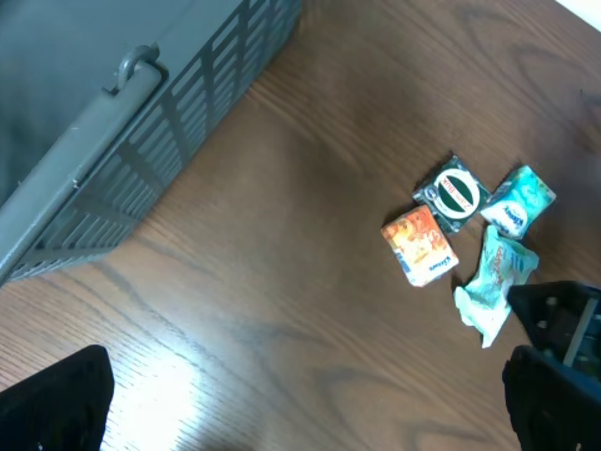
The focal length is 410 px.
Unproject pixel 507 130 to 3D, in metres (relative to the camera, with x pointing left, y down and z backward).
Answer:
(-0.254, -0.116, -0.494)

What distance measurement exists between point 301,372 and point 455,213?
0.239 m

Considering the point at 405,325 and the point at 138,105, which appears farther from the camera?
the point at 405,325

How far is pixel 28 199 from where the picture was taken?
0.559 feet

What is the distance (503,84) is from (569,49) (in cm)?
11.3

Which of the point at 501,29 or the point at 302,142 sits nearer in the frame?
the point at 302,142

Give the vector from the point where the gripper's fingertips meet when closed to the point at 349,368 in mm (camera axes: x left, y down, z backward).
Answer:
(-53, 119, -338)

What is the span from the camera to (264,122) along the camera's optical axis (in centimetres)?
45.2

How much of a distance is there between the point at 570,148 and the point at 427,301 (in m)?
0.273

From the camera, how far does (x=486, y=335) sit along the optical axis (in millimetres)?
454

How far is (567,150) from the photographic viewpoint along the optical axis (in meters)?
0.503

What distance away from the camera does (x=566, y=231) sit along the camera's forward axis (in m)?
0.489

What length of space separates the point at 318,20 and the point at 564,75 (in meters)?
0.324

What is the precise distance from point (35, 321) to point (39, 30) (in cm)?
30.0

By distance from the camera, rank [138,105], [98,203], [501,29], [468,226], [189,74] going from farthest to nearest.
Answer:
1. [501,29]
2. [468,226]
3. [98,203]
4. [189,74]
5. [138,105]

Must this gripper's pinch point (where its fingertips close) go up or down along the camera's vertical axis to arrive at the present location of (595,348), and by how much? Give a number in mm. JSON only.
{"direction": "down", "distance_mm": 53}

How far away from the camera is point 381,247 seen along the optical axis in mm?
453

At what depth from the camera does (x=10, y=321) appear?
0.392 m

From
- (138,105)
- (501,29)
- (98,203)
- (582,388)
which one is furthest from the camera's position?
(501,29)

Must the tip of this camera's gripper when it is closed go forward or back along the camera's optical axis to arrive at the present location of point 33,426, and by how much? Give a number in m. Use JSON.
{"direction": "back", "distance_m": 0.022}

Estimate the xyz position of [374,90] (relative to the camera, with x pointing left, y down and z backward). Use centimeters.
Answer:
(-8.7, -15.8, -47.5)

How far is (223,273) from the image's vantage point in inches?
16.77

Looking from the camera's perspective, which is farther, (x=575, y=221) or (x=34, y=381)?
(x=575, y=221)

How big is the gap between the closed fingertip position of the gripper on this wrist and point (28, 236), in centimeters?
13.9

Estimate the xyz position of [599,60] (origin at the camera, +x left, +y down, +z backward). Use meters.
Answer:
(-0.394, -0.217, -0.526)

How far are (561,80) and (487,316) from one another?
1.050 feet

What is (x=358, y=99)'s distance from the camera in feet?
1.545
